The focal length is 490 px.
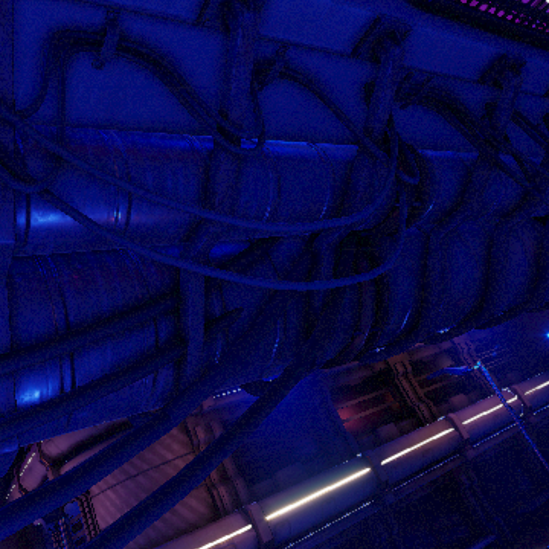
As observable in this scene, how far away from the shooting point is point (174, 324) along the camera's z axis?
3983 millimetres

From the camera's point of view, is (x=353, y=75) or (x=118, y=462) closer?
(x=118, y=462)

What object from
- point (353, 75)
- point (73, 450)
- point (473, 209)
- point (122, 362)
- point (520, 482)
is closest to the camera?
point (122, 362)

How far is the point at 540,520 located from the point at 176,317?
21061 mm

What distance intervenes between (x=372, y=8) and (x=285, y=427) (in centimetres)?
1541

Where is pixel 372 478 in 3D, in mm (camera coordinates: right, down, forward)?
(3060, 6687, 16721)

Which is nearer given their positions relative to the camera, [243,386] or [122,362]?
[122,362]

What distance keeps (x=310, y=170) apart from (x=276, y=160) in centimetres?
37

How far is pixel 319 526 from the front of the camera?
15168 mm

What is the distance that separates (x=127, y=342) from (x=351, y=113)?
3185 mm

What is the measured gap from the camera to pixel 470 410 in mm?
21573

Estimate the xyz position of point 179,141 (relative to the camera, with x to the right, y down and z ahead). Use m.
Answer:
(-0.72, -0.99, 3.55)

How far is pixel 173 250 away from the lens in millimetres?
4338

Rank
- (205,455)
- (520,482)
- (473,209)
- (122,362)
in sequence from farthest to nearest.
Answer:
(520,482)
(473,209)
(122,362)
(205,455)

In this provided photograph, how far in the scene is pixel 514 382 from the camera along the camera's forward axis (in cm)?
2595

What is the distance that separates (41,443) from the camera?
14977 mm

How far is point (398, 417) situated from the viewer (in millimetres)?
20847

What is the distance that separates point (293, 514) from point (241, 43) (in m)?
14.1

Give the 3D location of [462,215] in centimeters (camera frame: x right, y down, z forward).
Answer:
(203, -65, 591)

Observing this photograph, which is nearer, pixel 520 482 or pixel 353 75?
pixel 353 75

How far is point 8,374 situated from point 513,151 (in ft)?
17.1

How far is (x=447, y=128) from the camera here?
6.35 meters

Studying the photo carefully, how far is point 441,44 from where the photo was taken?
4.70m
